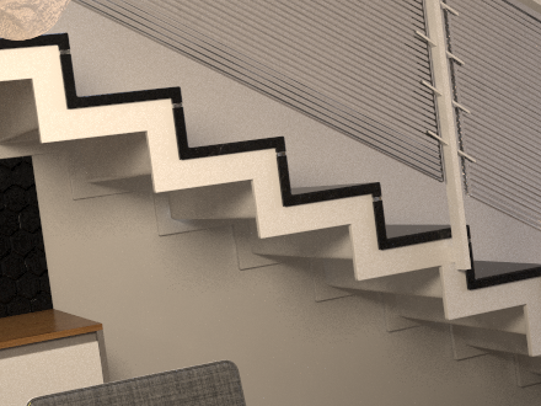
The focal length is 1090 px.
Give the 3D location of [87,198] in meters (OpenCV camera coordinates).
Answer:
(-0.64, -0.02, 3.79)

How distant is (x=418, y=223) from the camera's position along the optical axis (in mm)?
4366

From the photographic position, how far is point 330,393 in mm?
4184

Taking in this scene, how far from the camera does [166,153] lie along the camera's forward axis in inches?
117

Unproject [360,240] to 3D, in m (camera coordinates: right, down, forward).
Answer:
(0.27, 0.11, 3.23)

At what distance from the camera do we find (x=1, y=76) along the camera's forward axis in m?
2.79

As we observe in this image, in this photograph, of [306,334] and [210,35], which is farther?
[306,334]

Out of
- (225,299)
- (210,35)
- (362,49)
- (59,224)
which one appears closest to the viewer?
(210,35)

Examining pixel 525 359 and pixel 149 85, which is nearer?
pixel 149 85

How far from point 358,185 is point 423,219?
1.22 m

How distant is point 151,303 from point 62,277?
0.34 meters

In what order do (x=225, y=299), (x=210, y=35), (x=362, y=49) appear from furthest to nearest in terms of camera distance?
(x=225, y=299) > (x=362, y=49) > (x=210, y=35)

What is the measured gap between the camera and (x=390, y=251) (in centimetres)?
327

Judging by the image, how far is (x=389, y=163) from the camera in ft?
14.1

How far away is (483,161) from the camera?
3348mm

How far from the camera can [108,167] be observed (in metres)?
3.50

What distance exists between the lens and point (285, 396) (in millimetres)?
4107

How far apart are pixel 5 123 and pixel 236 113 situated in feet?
3.08

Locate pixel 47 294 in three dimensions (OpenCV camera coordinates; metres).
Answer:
(-0.77, 0.32, 3.71)

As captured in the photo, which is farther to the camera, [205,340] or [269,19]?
[205,340]

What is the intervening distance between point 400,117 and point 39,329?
1241 mm

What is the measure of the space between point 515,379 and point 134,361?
5.46ft

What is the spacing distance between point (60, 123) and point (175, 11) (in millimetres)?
433
